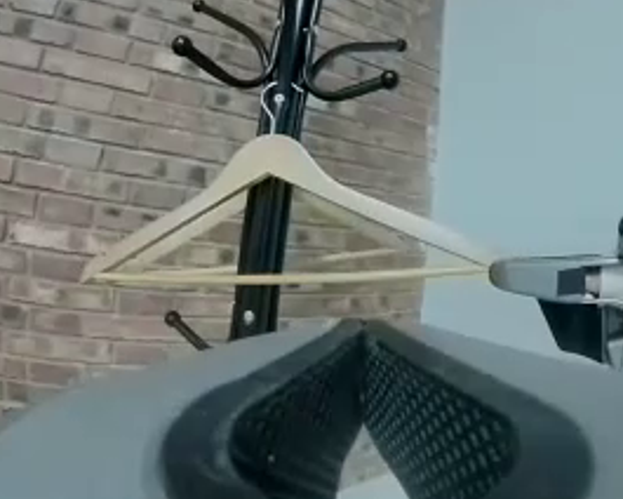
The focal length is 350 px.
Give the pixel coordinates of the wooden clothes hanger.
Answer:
[271, 154]

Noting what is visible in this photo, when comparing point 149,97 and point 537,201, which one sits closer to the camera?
point 149,97

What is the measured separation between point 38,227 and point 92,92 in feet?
0.94

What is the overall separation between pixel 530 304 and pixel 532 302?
10 millimetres

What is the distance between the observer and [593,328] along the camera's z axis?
240mm

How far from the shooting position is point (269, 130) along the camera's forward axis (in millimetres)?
377

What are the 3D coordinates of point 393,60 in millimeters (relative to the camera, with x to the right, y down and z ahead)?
(235, -541, 902)

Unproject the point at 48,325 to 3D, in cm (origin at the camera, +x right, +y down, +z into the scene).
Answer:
(-53.5, 18.0, 67.4)

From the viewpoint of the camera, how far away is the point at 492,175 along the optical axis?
85.3 centimetres

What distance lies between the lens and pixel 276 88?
1.191ft

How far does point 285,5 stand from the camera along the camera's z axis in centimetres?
35.3

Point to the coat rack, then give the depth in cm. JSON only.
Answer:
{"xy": [292, 24], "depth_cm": 35.2}

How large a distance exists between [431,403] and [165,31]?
2.723 feet

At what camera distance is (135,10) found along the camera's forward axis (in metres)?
0.61

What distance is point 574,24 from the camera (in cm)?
59.6

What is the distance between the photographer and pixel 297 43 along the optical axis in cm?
35.5

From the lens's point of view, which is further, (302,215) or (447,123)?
(447,123)

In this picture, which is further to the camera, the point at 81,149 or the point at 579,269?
the point at 81,149

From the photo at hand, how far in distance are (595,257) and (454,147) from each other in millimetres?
831
